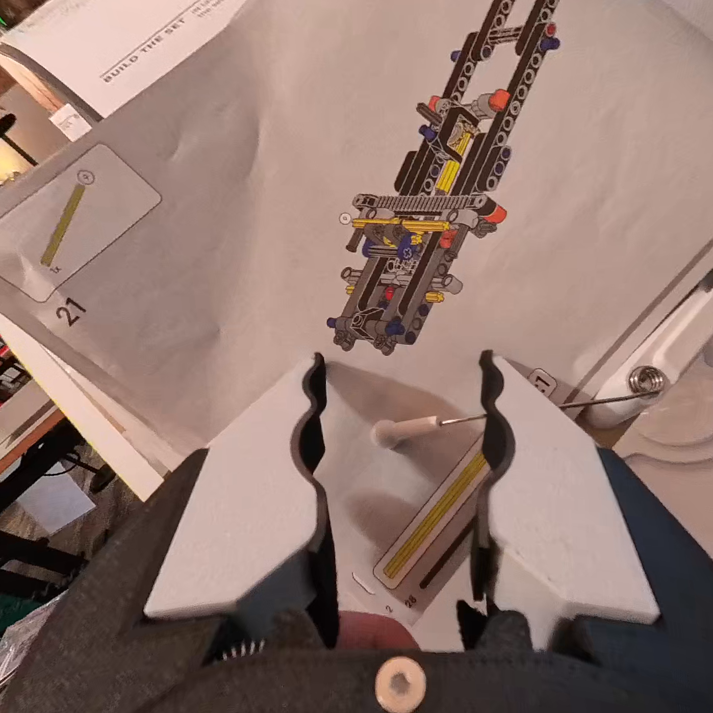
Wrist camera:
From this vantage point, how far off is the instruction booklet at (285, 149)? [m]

0.163 metres

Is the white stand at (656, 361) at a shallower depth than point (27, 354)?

yep

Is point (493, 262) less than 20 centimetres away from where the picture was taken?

yep

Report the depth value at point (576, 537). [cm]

6.4 centimetres

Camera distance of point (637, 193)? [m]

0.138 metres

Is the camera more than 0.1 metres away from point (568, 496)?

nope

